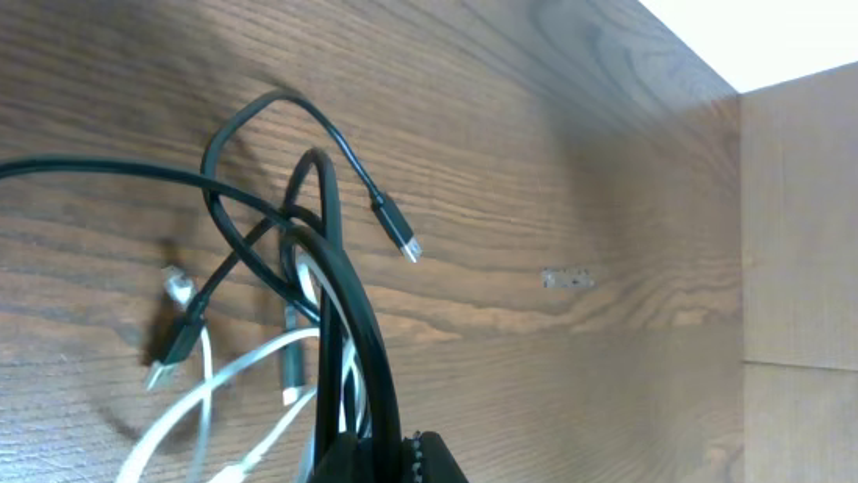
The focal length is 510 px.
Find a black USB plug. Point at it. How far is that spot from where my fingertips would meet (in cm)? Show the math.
Where the fingertips would meet: pixel (384, 461), depth ≈ 9.5 cm
Black USB plug: pixel (397, 228), depth ≈ 30.3 cm
Forward = object depth - fingertip depth = 30.3 - 9.5 = 20.8 cm
Right of the fingertips ≈ 0.6 cm
Down from the fingertips ≈ -6.5 cm
Straight-line distance = sqrt(forward^2 + right^2 + down^2) = sqrt(20.8^2 + 0.6^2 + (-6.5)^2) = 21.8 cm
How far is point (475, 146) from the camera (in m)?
0.358
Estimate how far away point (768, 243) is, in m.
0.743
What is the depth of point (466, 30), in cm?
35.4
